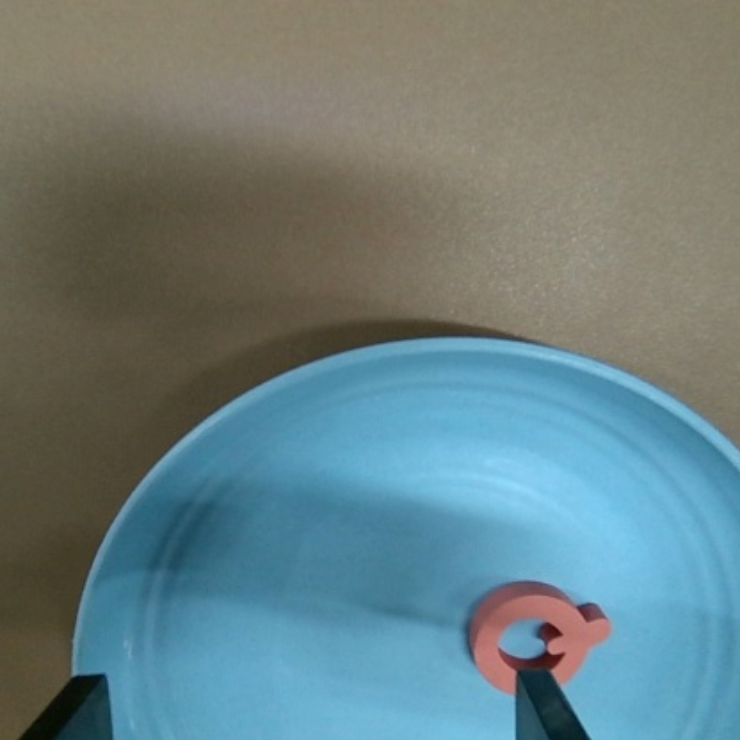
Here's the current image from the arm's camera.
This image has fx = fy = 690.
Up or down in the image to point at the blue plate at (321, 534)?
Up from the camera's view.
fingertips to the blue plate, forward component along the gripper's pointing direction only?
0.029 m along the approach axis.
